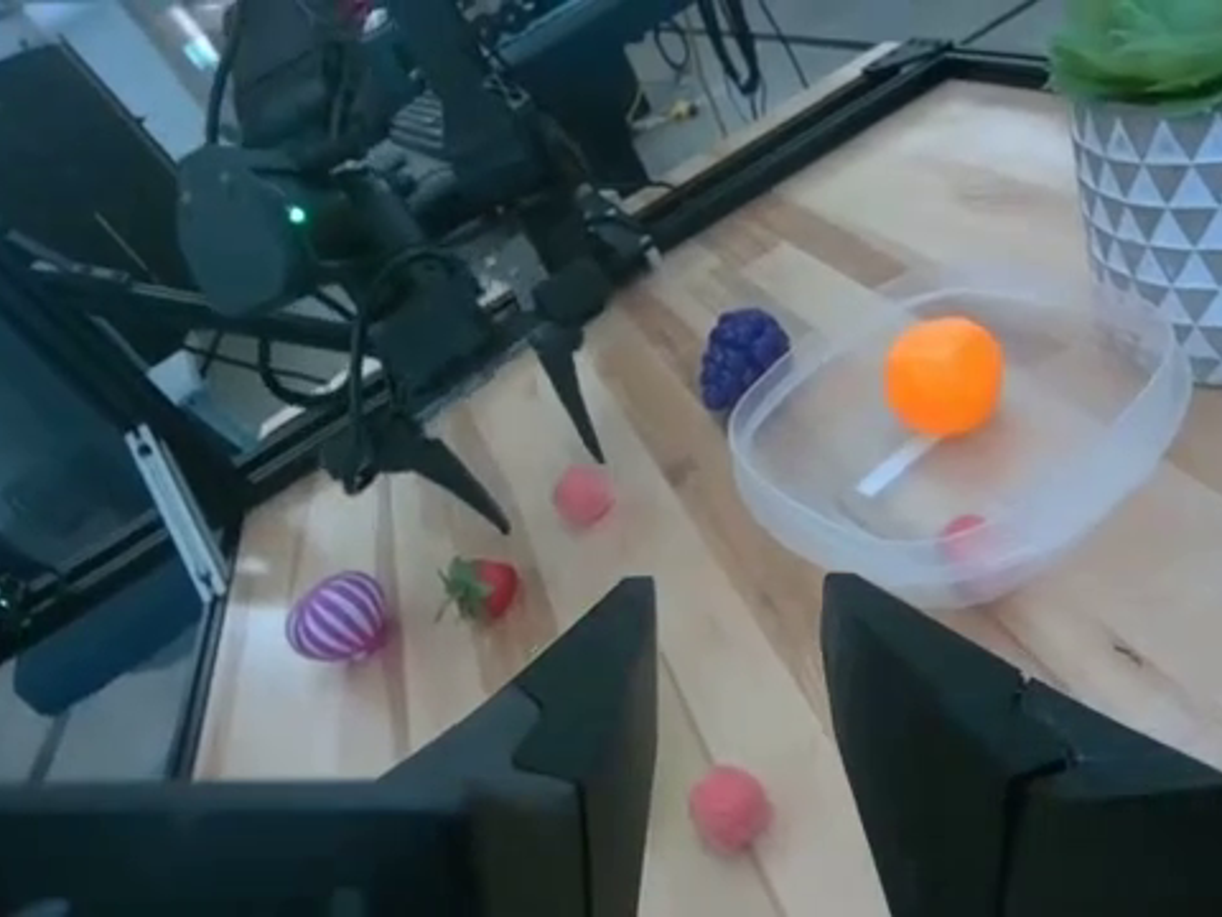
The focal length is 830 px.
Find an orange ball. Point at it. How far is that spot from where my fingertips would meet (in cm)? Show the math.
Where the fingertips would meet: pixel (741, 604), depth ≈ 10.9 cm
Orange ball: pixel (945, 360), depth ≈ 36.5 cm
Ahead = object depth − fingertip depth = 36.5 − 10.9 = 25.6 cm
Right of the fingertips ≈ 11.5 cm
Down from the fingertips ≈ -6.4 cm
Total distance = √(ahead² + right² + down²) = √(25.6² + 11.5² + (-6.4)²) = 28.8 cm
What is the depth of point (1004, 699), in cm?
7.0
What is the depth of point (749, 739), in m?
0.327
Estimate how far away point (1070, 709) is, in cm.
6.8
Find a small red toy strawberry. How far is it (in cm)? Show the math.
Position in the image: (482, 582)
Opposite edges: (446, 589), (518, 589)
Span in pixels = 518 − 446 = 72 px
True span ≈ 3.8 cm
Depth = focal length × true span / span in pixels = 830 × 3.8 / 72 = 43.8 cm
